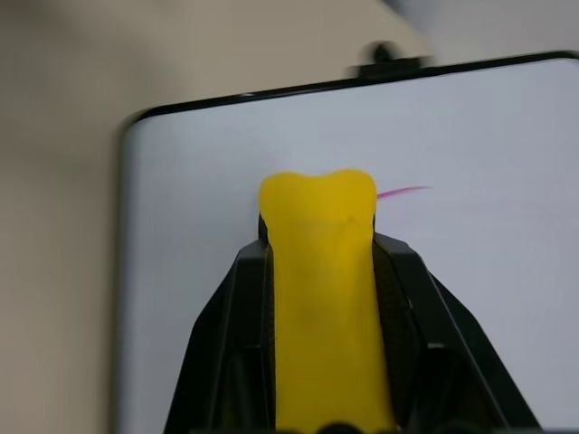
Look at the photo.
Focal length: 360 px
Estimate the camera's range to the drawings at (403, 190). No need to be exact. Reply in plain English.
Seen from the camera, the drawings at (403, 190) lies at a depth of 5 inches.
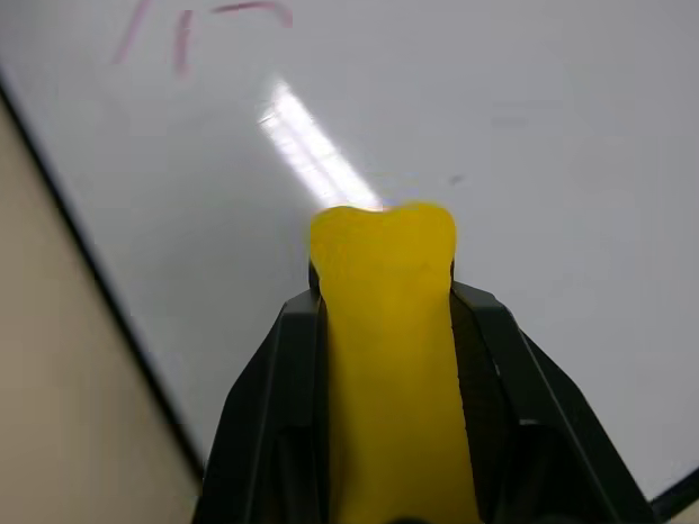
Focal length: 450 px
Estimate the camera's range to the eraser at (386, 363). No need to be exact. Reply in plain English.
Seen from the camera, the eraser at (386, 363) lies at a depth of 3 inches.
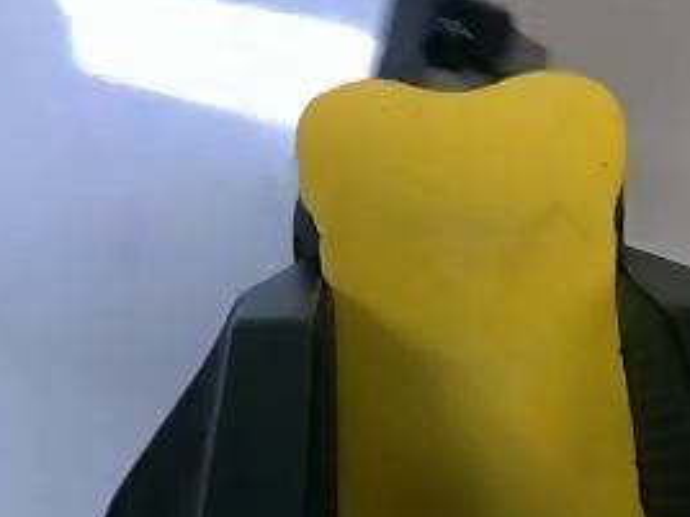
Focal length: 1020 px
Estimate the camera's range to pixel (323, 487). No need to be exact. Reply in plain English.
Seen from the camera, pixel (323, 487) lies at a depth of 3 inches.
